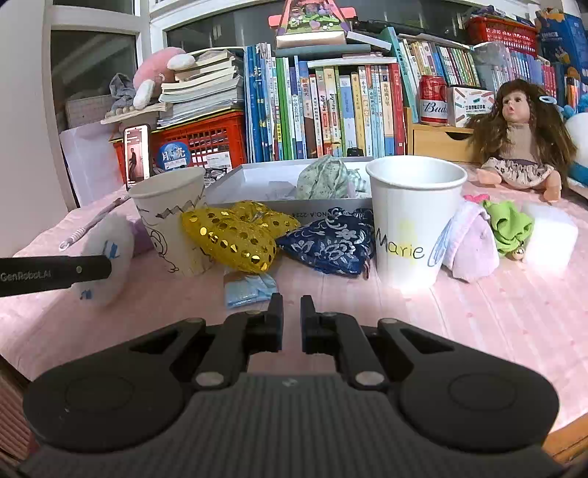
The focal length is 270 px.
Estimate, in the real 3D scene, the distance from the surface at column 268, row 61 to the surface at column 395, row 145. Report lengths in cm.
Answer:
34.6cm
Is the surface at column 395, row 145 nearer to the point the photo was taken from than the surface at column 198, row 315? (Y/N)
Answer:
N
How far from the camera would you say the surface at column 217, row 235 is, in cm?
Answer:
It's about 19.6cm away.
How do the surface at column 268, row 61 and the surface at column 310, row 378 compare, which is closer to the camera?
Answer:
the surface at column 310, row 378
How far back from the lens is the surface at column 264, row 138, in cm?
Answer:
Roughly 59.7cm.
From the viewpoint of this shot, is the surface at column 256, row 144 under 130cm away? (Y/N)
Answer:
Y
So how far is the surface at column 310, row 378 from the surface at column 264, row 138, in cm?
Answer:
59.9cm
